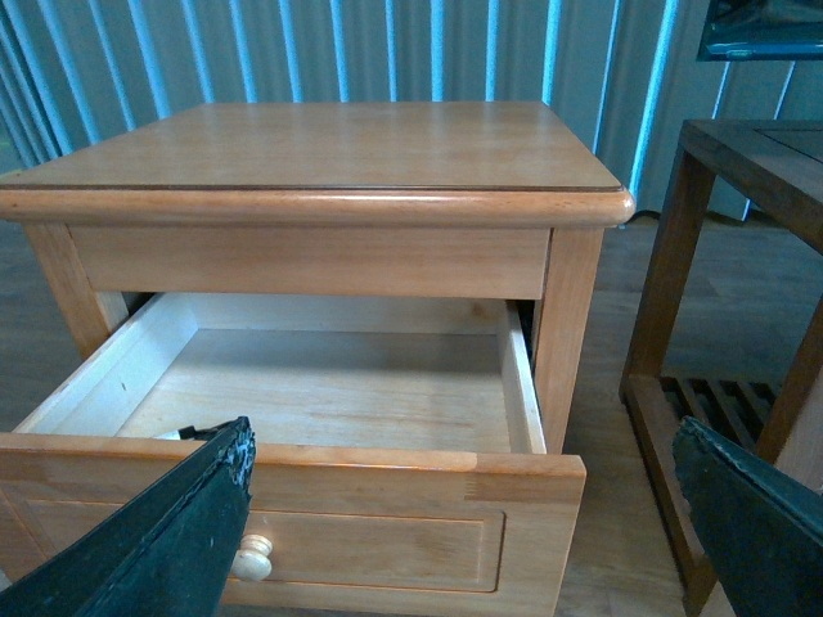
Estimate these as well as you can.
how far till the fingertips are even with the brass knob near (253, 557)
10.2 cm along the approach axis.
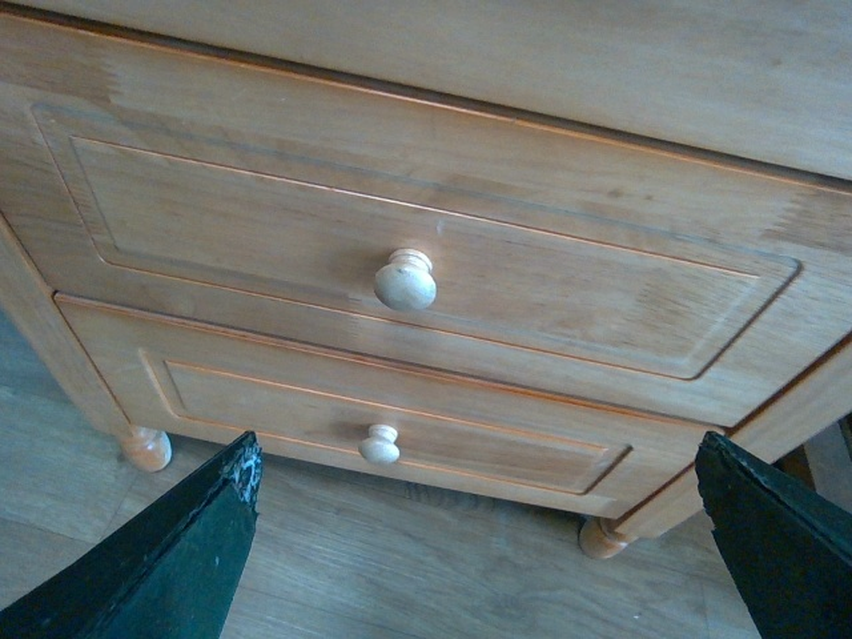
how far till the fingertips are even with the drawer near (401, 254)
12.3 cm along the approach axis.
